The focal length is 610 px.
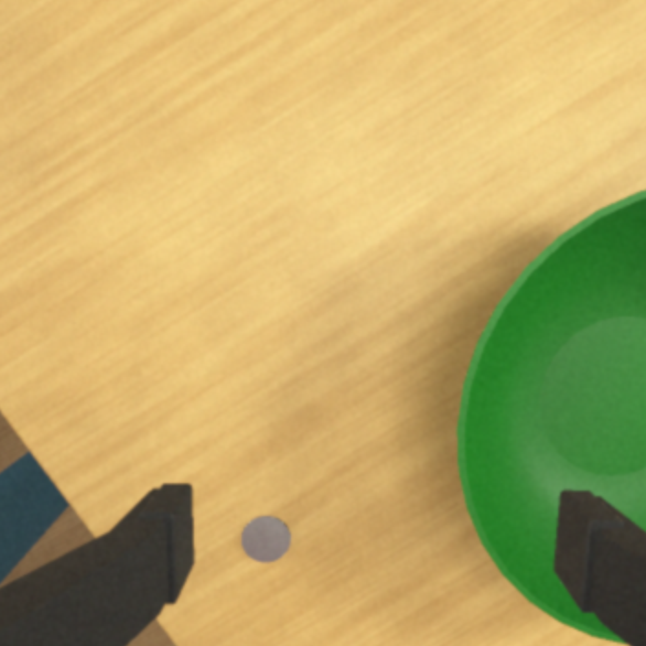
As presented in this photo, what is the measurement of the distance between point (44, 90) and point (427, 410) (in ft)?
0.722

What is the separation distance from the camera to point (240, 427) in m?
0.287

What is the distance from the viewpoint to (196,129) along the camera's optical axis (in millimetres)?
273

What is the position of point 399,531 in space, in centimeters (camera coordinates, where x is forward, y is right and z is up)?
(29.7, 3.8, -10.4)

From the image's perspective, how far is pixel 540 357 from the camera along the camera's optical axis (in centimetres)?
28.7

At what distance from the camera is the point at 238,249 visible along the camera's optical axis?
279 mm

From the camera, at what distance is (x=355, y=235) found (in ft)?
0.925

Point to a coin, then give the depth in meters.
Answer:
(266, 538), 0.292 meters

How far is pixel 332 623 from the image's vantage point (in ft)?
0.985

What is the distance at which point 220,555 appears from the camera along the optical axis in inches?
11.54

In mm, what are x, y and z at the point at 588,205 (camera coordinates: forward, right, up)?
(287, 123, 54)

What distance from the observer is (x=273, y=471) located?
0.953 ft
